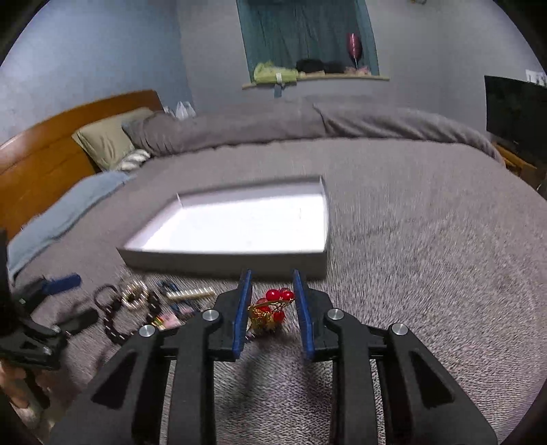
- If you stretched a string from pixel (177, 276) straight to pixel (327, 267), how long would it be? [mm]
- 172 mm
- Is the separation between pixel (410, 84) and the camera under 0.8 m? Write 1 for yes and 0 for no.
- 0
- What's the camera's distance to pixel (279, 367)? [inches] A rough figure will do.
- 5 in
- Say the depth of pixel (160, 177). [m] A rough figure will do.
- 0.67 m
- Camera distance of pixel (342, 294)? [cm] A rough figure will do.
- 17 cm
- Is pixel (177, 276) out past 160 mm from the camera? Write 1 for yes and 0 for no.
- 1
